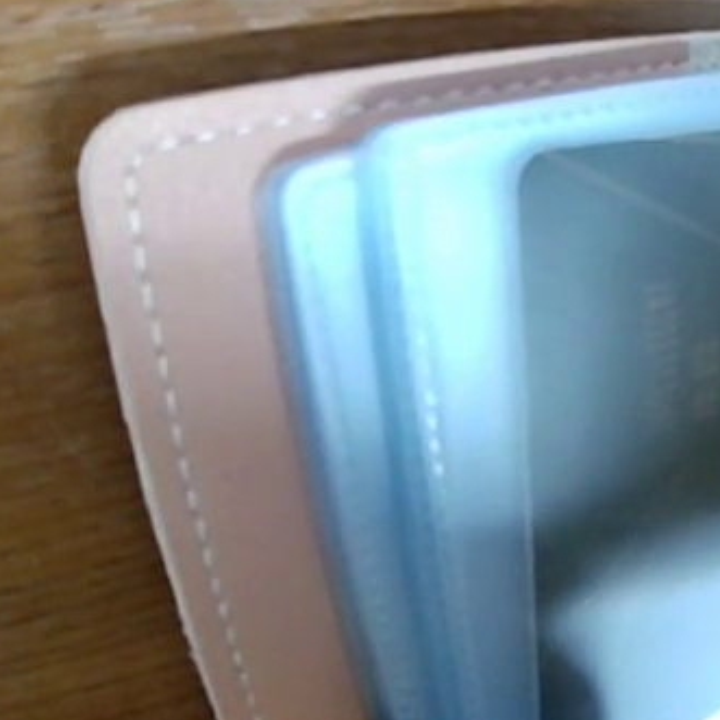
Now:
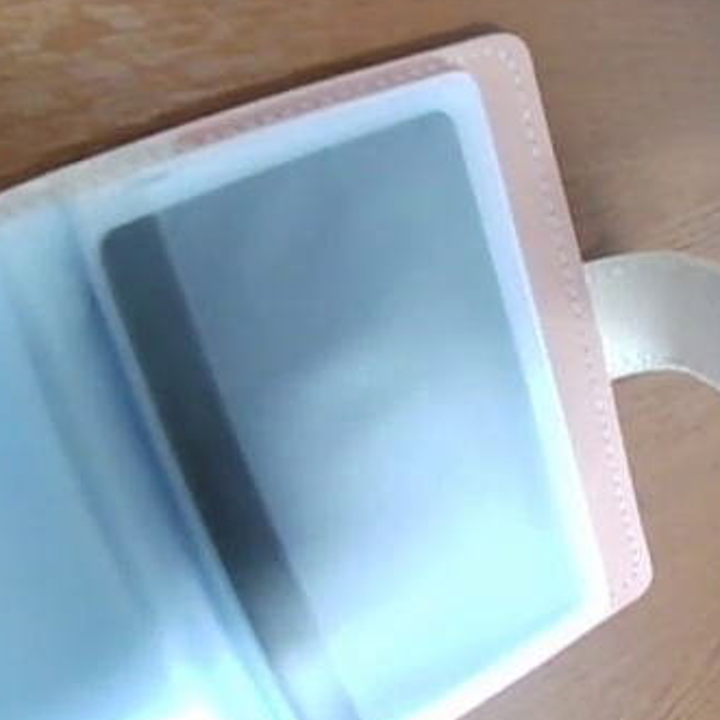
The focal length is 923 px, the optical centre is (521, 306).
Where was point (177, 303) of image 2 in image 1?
out of view
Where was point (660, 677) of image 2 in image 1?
out of view
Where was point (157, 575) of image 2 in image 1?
out of view
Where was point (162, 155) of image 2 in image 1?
out of view
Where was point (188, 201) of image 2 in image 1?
out of view
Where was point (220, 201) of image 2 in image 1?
out of view
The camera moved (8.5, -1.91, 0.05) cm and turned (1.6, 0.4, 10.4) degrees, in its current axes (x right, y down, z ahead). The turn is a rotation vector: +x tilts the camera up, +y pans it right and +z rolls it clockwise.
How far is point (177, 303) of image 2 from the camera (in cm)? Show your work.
In image 1: out of view, so can't triangulate
Estimated depth ≈ 10.5 cm
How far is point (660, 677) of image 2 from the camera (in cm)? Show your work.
In image 1: out of view, so can't triangulate
Estimated depth ≈ 17.8 cm
